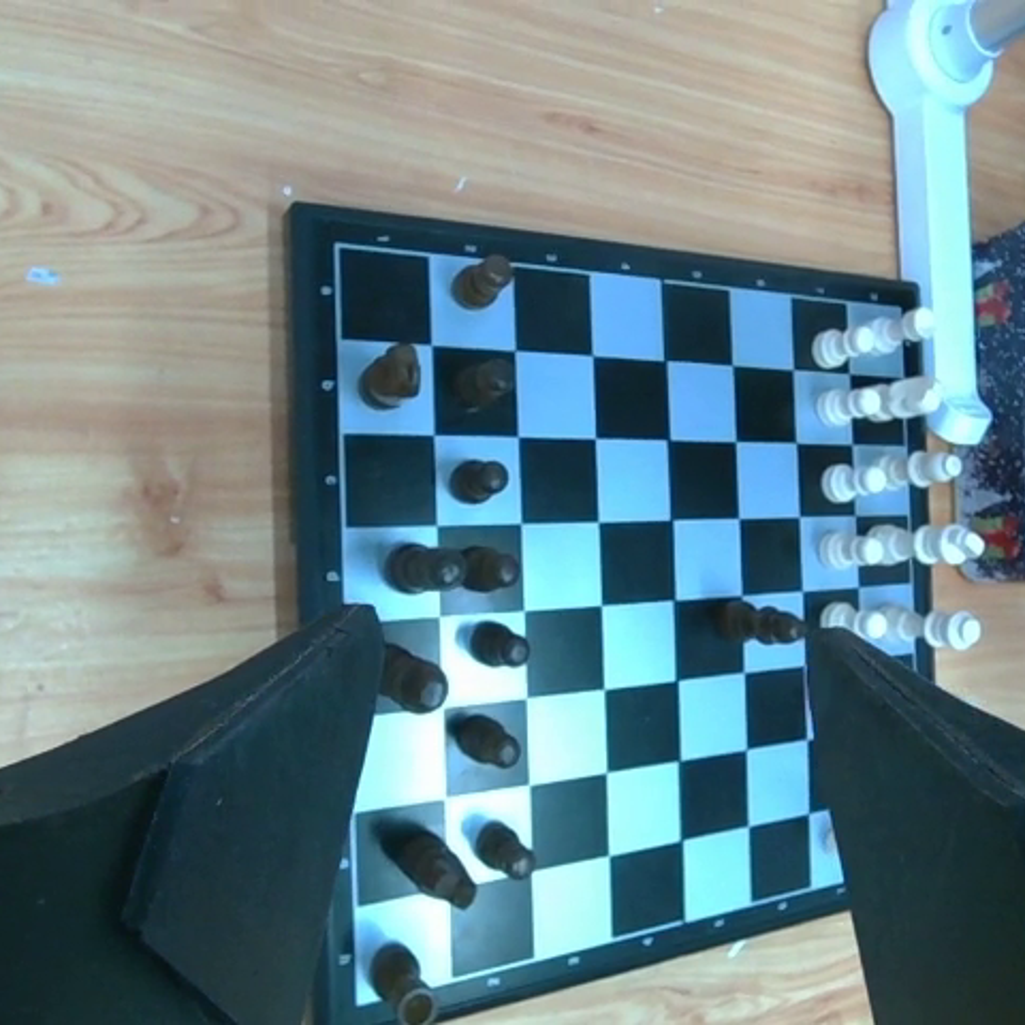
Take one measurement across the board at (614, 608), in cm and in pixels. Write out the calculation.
Actual size ≈ 27.8 cm
Endpoints: (599, 242), (630, 967)
Size in the image = √((630 - 599)² + (967 - 242)²) = 726 px
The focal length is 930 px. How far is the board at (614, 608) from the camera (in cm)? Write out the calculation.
Distance from the camera = focal length × actual size / size in the image = 930 × 27.8 / 726 = 35.6 cm
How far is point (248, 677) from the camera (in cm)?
10.8
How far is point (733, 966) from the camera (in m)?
0.39
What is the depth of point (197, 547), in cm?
30.1
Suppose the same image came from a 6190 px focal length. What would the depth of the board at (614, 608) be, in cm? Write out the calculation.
Distance from the camera = focal length × actual size / size in the image = 6190 × 27.8 / 726 = 237.0 cm
